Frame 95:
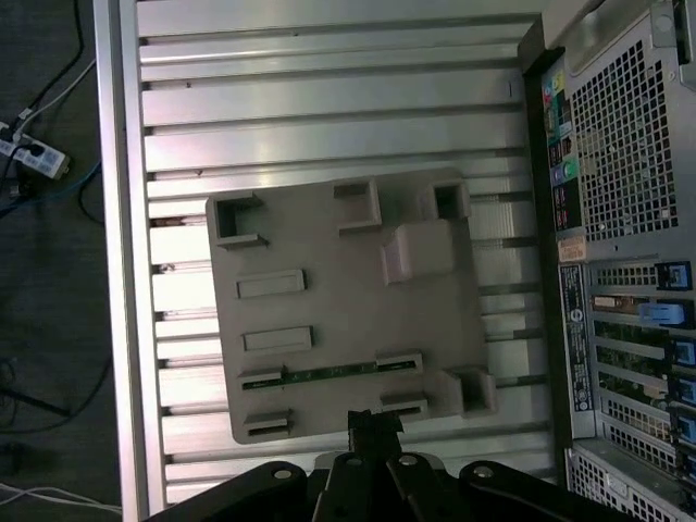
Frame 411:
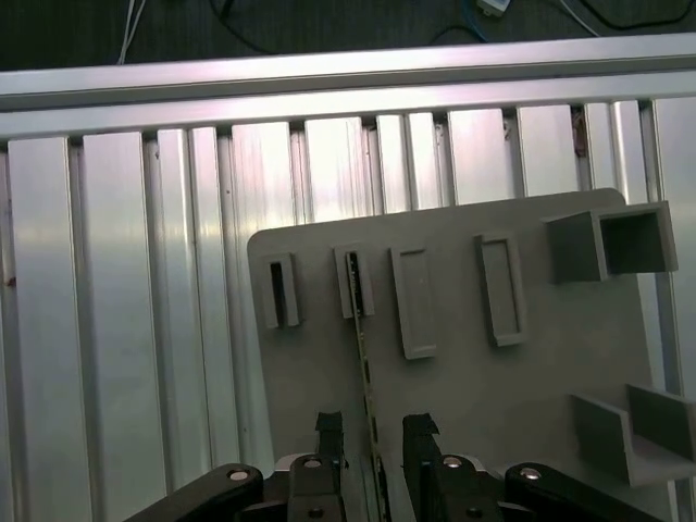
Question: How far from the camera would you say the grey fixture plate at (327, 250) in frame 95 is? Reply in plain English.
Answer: The camera sees the grey fixture plate at (327, 250) in frame 95 at a depth of 14.1in.

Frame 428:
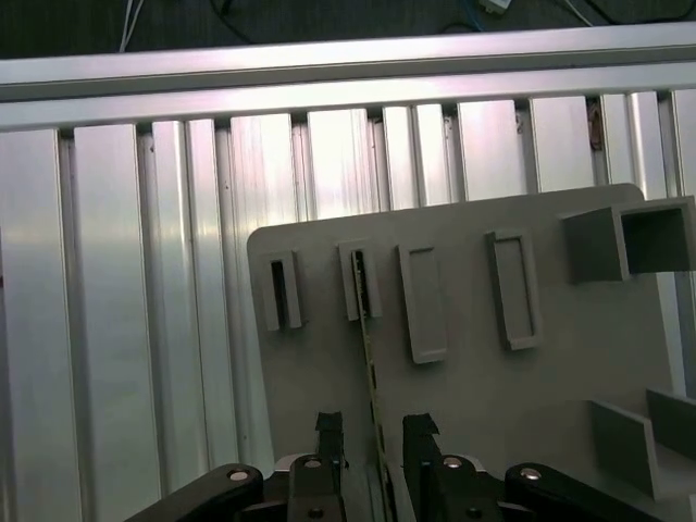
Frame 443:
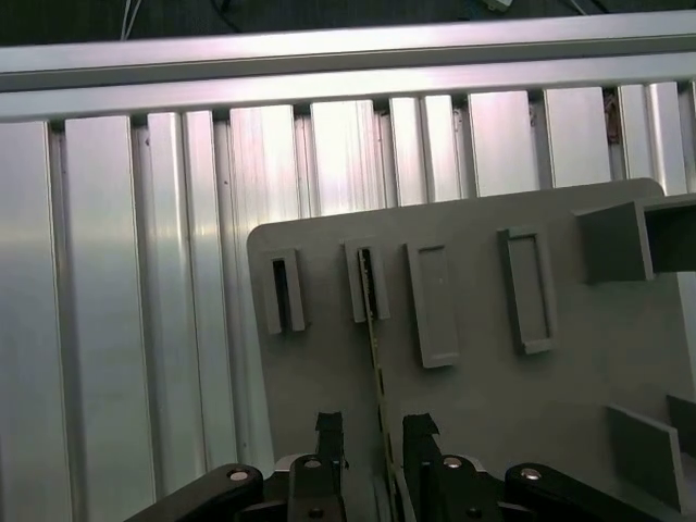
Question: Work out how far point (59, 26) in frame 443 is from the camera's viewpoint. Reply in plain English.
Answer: The image puts point (59, 26) in frame 443 at a depth of 40.8in.

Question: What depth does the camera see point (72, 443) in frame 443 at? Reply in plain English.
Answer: Relative to the camera, point (72, 443) in frame 443 sits at a depth of 8.0in.

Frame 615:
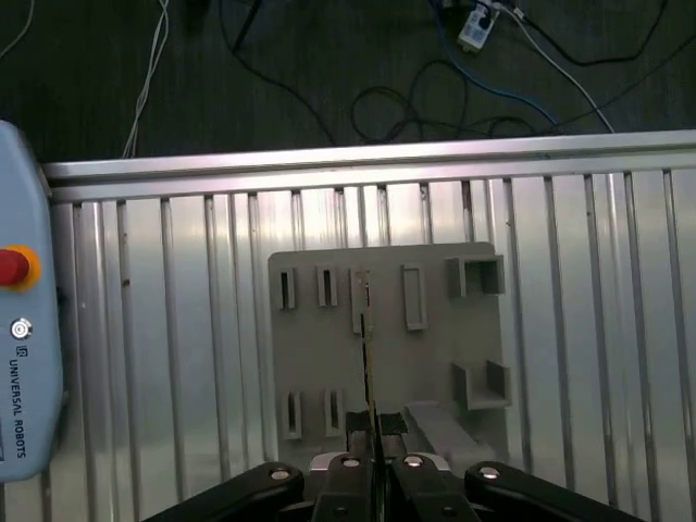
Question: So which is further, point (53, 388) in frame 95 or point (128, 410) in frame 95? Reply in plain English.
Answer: Measured from the camera, the farther of point (53, 388) in frame 95 and point (128, 410) in frame 95 is point (53, 388) in frame 95.

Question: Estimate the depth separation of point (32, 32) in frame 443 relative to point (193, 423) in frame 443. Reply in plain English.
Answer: Point (32, 32) in frame 443 is farther from the camera than point (193, 423) in frame 443 by 32.6in.

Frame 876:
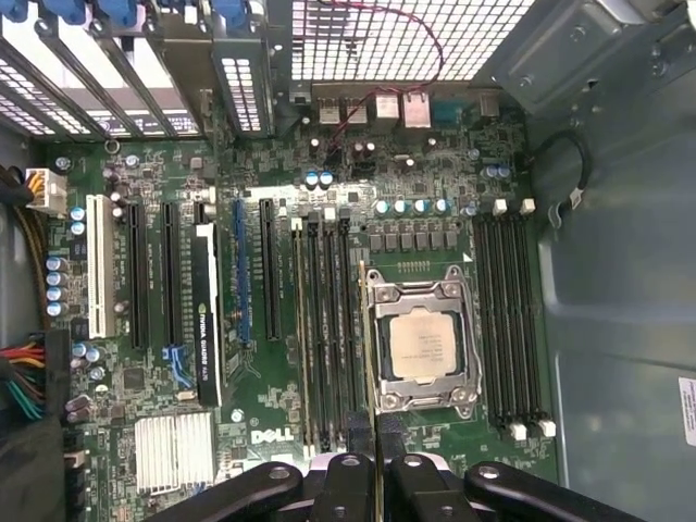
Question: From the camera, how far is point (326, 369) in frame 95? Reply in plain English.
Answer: From where the picture was taken, point (326, 369) in frame 95 is about 13.9in away.

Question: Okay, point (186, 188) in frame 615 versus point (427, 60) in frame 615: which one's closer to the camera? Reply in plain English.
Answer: Measured from the camera, the closer of point (186, 188) in frame 615 and point (427, 60) in frame 615 is point (186, 188) in frame 615.

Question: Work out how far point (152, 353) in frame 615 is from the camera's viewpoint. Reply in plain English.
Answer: From where the picture was taken, point (152, 353) in frame 615 is about 15.3in away.

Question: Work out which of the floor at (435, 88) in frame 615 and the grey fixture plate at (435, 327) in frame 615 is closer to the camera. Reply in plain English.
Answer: In the comparison between the floor at (435, 88) in frame 615 and the grey fixture plate at (435, 327) in frame 615, the closer to the camera is the grey fixture plate.

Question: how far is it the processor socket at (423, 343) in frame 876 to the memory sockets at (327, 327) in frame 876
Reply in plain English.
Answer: The segment joining the processor socket at (423, 343) in frame 876 and the memory sockets at (327, 327) in frame 876 has a length of 2.5in.

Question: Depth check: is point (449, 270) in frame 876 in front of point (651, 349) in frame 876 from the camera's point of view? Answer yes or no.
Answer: No.

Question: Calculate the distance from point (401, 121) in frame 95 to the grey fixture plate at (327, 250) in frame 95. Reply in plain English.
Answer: The real-world distance between point (401, 121) in frame 95 and the grey fixture plate at (327, 250) in frame 95 is approximately 5.1in.

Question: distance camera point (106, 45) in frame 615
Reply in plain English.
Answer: From where the picture was taken, point (106, 45) in frame 615 is about 49.0in away.

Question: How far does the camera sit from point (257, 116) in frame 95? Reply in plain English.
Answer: The depth at point (257, 116) in frame 95 is 14.5in.

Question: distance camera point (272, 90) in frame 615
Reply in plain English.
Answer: The range from the camera to point (272, 90) in frame 615 is 49.2in.

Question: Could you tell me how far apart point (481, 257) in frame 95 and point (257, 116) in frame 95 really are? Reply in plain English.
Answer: As the crow flies, point (481, 257) in frame 95 to point (257, 116) in frame 95 is 8.9in.

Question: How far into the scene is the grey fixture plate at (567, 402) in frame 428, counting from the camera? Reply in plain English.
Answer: The grey fixture plate at (567, 402) in frame 428 is at a depth of 8.5in.

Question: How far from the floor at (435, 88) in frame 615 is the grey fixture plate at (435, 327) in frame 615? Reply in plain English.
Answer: The Euclidean distance from the grey fixture plate at (435, 327) in frame 615 to the floor at (435, 88) in frame 615 measures 42.1in.

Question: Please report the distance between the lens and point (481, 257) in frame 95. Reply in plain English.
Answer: Along the camera's viewing axis, point (481, 257) in frame 95 is 14.5in out.

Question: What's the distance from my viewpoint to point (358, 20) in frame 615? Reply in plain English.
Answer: The z-distance from the camera to point (358, 20) in frame 615 is 49.9in.

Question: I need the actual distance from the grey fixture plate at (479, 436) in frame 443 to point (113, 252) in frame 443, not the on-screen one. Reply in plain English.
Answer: Taking depth into account, the grey fixture plate at (479, 436) in frame 443 and point (113, 252) in frame 443 are 7.7in apart.

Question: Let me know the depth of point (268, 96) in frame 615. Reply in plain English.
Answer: The distance from the camera to point (268, 96) in frame 615 is 49.1in.

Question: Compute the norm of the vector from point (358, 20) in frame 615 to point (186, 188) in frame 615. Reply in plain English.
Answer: Going straight from point (358, 20) in frame 615 to point (186, 188) in frame 615 covers 43.7in.

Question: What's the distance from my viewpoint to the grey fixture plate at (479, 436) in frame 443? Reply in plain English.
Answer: From where the picture was taken, the grey fixture plate at (479, 436) in frame 443 is about 8.0in away.

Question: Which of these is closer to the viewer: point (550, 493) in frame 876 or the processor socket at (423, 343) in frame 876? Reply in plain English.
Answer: Looking at point (550, 493) in frame 876 and the processor socket at (423, 343) in frame 876, the camera sits closer to point (550, 493) in frame 876.

